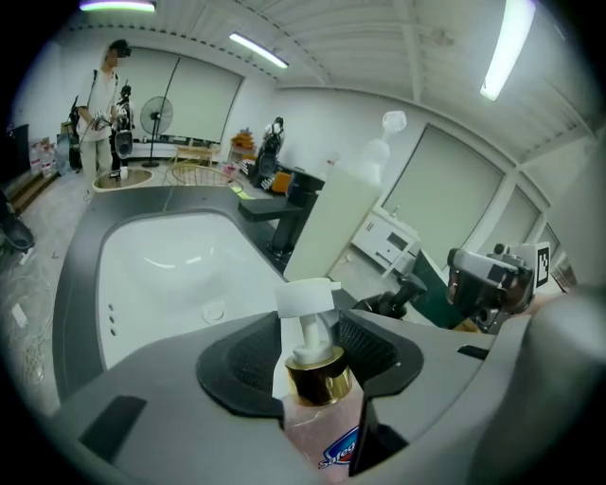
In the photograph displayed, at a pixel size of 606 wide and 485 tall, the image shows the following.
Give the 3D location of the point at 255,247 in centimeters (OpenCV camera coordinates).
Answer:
(-11.7, 1.0, 31.4)

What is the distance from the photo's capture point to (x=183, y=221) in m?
0.289

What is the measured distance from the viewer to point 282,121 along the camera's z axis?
94.14 inches

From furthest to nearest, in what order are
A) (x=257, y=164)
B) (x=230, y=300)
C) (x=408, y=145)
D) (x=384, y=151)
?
(x=257, y=164)
(x=408, y=145)
(x=230, y=300)
(x=384, y=151)

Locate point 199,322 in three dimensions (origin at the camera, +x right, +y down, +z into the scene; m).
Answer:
(-0.156, 0.115, 0.164)

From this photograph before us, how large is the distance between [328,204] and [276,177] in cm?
282.9

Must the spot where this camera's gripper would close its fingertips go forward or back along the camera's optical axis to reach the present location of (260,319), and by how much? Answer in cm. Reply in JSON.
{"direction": "back", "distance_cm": 2.0}

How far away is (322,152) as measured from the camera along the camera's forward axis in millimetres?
2773

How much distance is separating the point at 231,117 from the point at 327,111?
8.322 ft

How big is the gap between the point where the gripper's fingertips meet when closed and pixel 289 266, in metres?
0.150

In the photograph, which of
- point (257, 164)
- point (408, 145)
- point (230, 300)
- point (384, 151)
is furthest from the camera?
point (257, 164)

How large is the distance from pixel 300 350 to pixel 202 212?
408 mm

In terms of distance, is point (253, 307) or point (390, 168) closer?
point (253, 307)

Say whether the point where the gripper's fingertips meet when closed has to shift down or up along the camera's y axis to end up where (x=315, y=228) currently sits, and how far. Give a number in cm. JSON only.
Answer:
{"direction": "up", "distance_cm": 7.5}

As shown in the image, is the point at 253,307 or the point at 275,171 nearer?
the point at 253,307

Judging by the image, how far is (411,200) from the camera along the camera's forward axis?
2135mm

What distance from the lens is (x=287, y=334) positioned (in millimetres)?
201

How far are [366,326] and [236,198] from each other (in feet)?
1.677

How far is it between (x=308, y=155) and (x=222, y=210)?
3211 mm

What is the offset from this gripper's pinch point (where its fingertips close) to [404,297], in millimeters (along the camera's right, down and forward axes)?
(129, 23, 62)

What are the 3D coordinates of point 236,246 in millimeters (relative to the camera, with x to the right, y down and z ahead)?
(-161, 8, 307)

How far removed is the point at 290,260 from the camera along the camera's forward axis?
0.249 meters

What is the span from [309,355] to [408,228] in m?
2.556

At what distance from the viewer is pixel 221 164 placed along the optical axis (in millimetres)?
2829

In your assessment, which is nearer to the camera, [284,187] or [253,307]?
[253,307]

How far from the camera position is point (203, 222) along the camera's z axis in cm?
32.0

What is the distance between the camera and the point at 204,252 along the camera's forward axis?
0.263 meters
